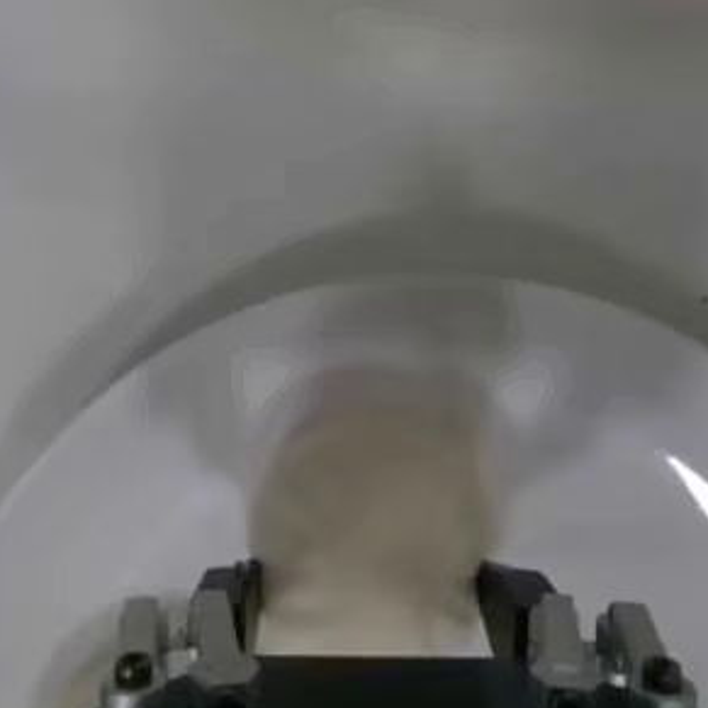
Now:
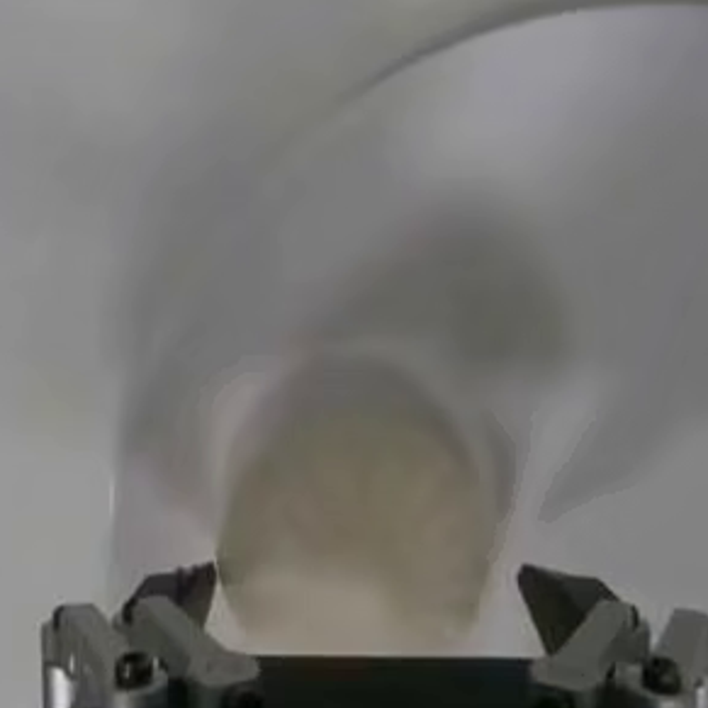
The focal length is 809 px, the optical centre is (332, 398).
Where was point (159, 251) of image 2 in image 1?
out of view
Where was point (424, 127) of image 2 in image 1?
[208, 385]
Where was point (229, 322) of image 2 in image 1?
[26, 580]
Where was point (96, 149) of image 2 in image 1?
out of view
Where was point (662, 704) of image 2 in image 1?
on the gripper
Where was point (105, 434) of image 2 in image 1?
out of view
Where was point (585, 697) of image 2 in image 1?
on the gripper
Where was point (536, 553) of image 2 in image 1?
out of view
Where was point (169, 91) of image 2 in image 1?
out of view
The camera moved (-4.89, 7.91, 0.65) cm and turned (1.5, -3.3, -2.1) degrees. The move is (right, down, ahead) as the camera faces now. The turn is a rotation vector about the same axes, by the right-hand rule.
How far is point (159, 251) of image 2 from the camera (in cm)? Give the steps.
In image 1: out of view, so can't triangulate
Estimated depth ≈ 25.7 cm
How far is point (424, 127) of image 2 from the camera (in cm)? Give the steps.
In image 1: (208, 385)
Lens distortion: small
Without the rotation = (208, 385) rotated by (-1.5, 3.3, 2.1) degrees = (255, 403)
Parallax in y = 403 − 127 = 276 px
Pixels from centre = 403 − 398 = 5 px
Depth = (focal length × move down − pixels from centre × move ahead) ÷ parallax = (809 × 7.91 − 5 × 0.65) ÷ 276 = (6399.19 − 3.25) ÷ 276 = 6395.94 ÷ 276 = 23.2 cm
